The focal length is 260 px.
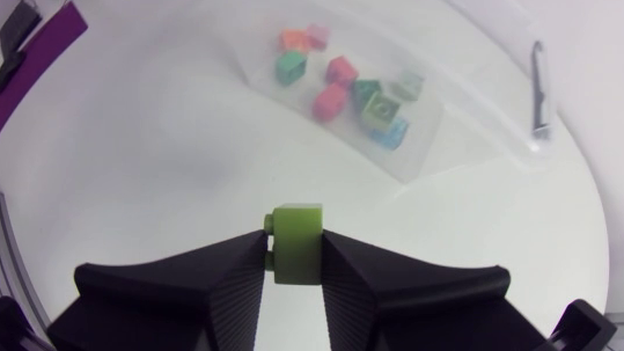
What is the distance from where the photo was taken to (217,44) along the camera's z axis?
0.311 meters

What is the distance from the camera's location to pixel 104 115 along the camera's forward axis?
0.868 ft

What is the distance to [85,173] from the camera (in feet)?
0.787

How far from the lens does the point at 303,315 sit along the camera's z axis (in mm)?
230

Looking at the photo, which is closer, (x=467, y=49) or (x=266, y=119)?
(x=266, y=119)

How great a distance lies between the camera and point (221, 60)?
0.303 meters

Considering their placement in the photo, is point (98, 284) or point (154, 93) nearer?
point (98, 284)

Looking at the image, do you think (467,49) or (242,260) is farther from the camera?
(467,49)

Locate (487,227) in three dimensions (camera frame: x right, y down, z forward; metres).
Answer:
(0.223, 0.067, 0.276)

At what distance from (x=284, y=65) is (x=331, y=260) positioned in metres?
0.266

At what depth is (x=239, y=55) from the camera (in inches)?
12.13

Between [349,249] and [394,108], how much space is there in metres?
0.269

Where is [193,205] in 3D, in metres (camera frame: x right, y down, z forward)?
(-0.120, 0.032, 0.248)

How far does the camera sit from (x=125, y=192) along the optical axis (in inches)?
9.51

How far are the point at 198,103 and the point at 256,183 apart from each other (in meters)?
0.122

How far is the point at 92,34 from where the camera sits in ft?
1.000

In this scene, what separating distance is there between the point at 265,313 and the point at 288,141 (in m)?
0.178

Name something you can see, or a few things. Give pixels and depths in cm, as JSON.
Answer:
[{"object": "green brick", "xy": [296, 243], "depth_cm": 10.0}]
